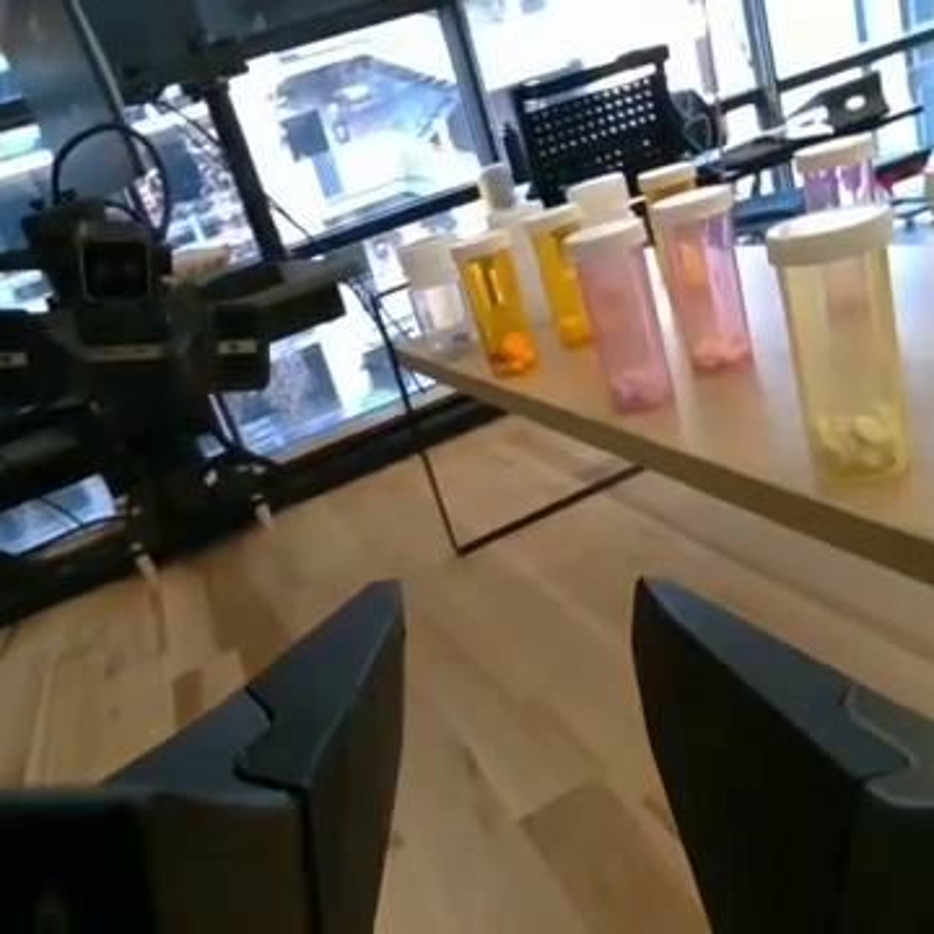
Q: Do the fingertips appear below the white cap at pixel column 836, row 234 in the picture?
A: yes
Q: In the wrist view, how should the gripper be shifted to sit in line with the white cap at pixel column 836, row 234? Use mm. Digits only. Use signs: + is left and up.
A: -75, 38
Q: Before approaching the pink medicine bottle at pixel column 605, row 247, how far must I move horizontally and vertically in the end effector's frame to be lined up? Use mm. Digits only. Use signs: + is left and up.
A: -39, 26
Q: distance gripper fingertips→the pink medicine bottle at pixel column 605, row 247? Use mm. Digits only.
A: 193
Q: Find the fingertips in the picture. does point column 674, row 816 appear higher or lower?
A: lower
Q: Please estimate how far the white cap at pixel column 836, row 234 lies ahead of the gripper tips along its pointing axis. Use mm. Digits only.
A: 99
